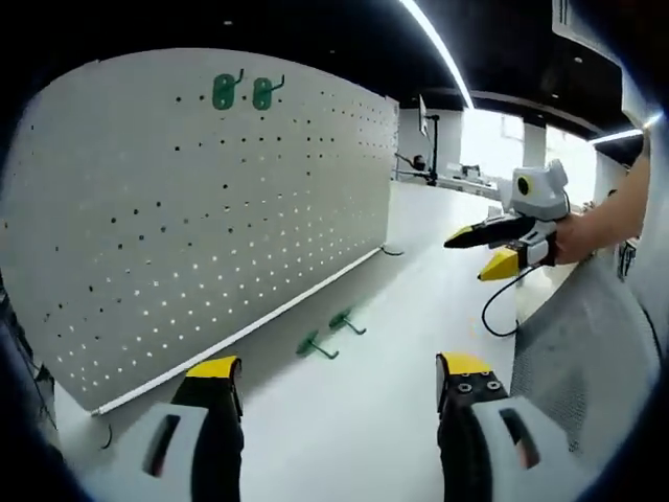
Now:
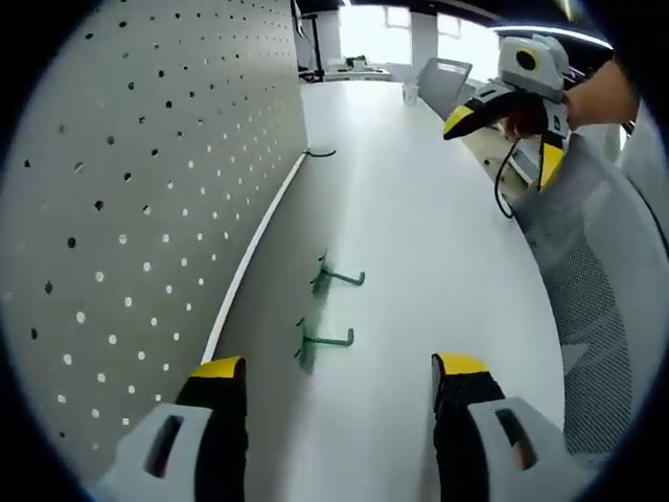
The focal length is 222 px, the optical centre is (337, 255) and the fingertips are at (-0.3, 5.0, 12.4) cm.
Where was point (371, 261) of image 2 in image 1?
[379, 326]
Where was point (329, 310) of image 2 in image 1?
[334, 338]
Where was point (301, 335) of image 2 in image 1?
[310, 341]
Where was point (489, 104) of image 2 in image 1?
[490, 226]
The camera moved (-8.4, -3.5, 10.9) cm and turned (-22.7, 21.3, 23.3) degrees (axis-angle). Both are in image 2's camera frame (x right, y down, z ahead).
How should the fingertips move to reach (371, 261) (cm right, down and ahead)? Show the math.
In image 1: (379, 326)
Lens distortion: small
Without the rotation = (379, 326) rotated by (22.7, -21.3, -23.3) degrees = (303, 232)
Disparity in x = 303 - 371 = -68 px
Pixels from centre = 303 - 337 = -34 px
Depth = (focal length · move right - pixels from centre · move ahead) / disparity = (222 · (-8.4) - (-34) · 10.9) / (-68) = (-1864.8 - (-370.6)) / (-68) = -1494.2 / (-68) = 22.0 cm
Right of the camera = (x - centre x) · depth / focal length = (371 - 337) · 22.0 / 222 = 3.4 cm
Down from the camera = (y - centre y) · depth / focal length = (261 - 255) · 22.0 / 222 = 0.6 cm
Offset = (right, down, depth) - fingertips = (3.4, 0.6, 22.0) - (-0.3, 5.0, 12.4) = (3.7, -4.4, 9.6) cm
Between the fingers? no
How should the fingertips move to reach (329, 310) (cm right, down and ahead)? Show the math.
In image 1: (334, 338)
Lens distortion: small
Without the rotation = (334, 338) rotated by (22.7, -21.3, -23.3) degrees = (268, 261)
Disparity in x = 268 - 329 = -61 px
Pixels from centre = 268 - 337 = -69 px
Depth = (focal length · move right - pixels from centre · move ahead) / disparity = (222 · (-8.4) - (-69) · 10.9) / (-61) = (-1864.8 - (-752.1)) / (-61) = -1112.7 / (-61) = 18.2 cm
Right of the camera = (x - centre x) · depth / focal length = (329 - 337) · 18.2 / 222 = -0.7 cm
Down from the camera = (y - centre y) · depth / focal length = (310 - 255) · 18.2 / 222 = 4.5 cm
Offset = (right, down, depth) - fingertips = (-0.7, 4.5, 18.2) - (-0.3, 5.0, 12.4) = (-0.4, -0.5, 5.8) cm
Between the fingers? no
